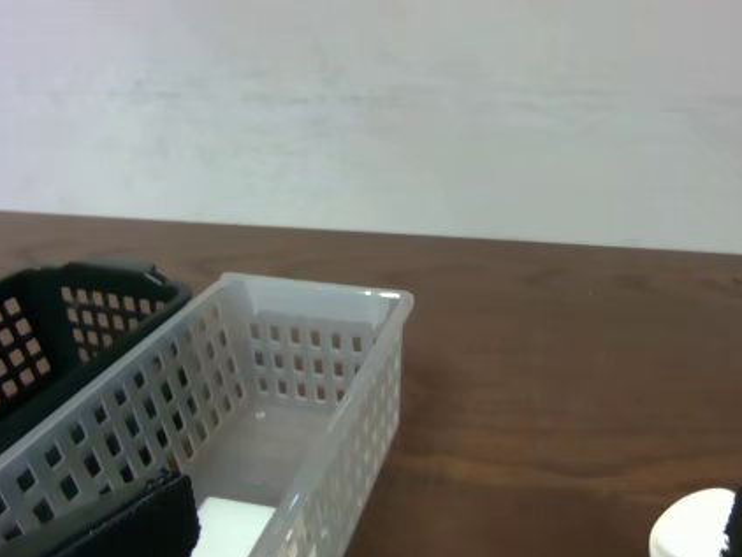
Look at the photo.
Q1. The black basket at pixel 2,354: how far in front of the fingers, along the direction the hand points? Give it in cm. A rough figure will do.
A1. 23 centimeters along the approach axis.

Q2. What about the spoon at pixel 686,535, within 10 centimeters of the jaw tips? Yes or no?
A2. No.

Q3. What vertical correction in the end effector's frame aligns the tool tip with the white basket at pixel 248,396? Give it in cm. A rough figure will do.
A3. Move the gripper 14 centimeters down.

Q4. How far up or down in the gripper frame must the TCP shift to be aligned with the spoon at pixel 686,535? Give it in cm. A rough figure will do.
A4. In the tool frame, the vertical correction needed to align with the spoon at pixel 686,535 is 15 centimeters down.

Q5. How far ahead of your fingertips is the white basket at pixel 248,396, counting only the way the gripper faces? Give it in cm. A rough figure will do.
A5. Still 25 centimeters.

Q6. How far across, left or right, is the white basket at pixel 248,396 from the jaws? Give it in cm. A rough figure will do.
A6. It comes to 14 centimeters to the left.

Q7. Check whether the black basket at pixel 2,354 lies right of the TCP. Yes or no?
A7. No.

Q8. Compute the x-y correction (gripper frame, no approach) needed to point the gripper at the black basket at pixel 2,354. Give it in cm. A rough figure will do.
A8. It's 28 centimeters to the left and 9 centimeters down.

